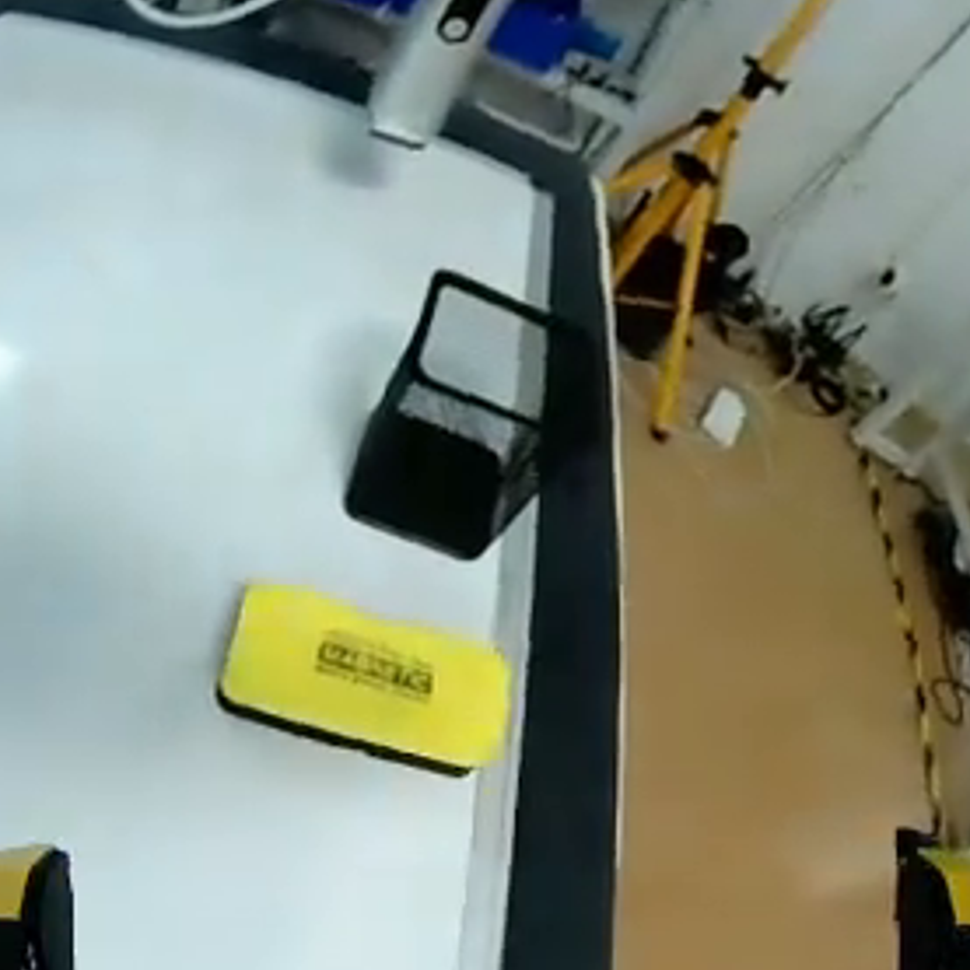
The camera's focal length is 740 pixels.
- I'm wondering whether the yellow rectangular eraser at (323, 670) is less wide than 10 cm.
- yes
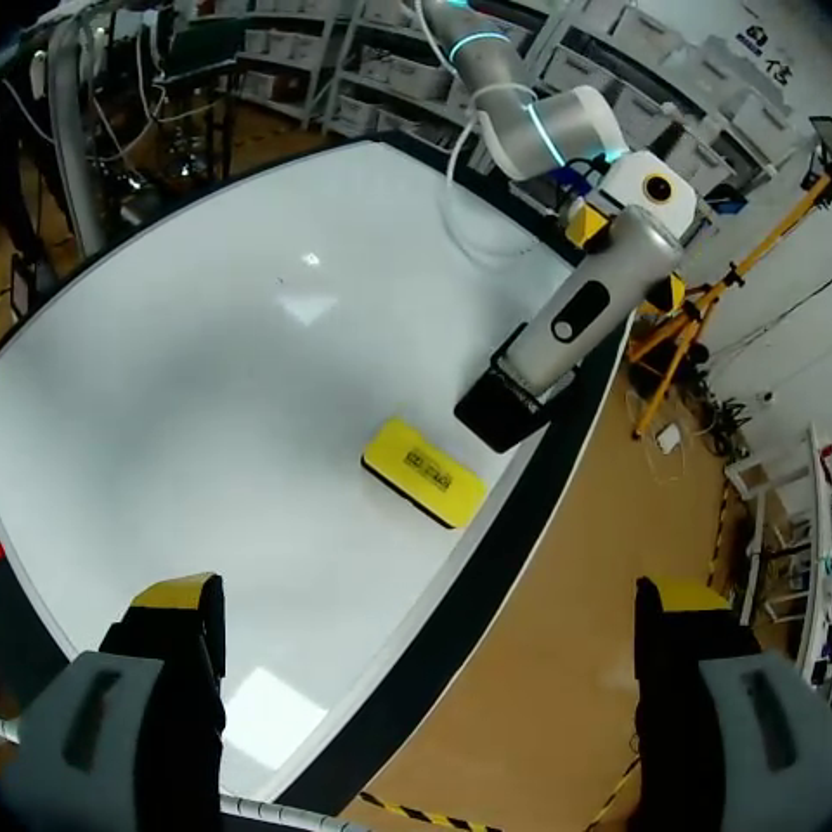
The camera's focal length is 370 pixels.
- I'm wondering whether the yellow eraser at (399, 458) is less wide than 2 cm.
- no
